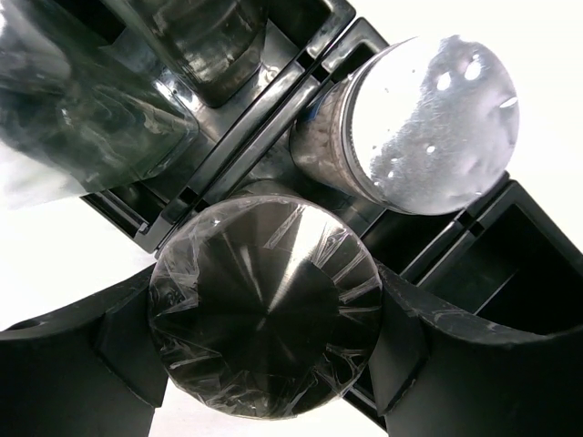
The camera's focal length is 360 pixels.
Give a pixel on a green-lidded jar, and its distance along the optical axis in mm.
I can't spot any green-lidded jar.
Is a silver-lidded jar in the frame? True or false?
true
At which pixel can you see a black tray, and how far away, in mm?
column 241, row 123, 178 mm
